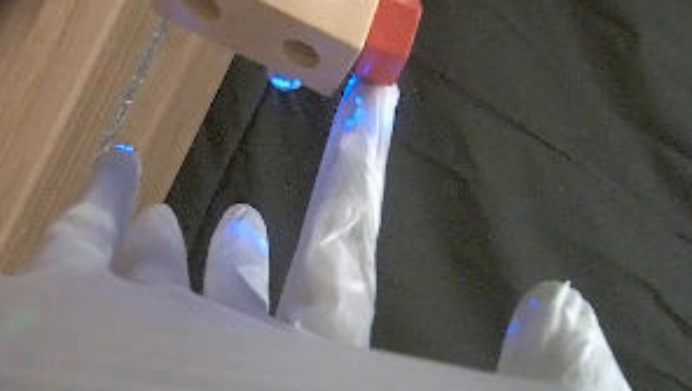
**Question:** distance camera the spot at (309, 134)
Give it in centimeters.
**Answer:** 63.8 cm.

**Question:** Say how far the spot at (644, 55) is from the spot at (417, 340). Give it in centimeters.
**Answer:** 44.2 cm.

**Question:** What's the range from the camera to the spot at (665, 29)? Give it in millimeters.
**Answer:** 738 mm.

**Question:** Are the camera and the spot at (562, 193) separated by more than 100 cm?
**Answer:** Nope.

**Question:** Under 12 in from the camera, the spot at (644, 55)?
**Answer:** Nope.

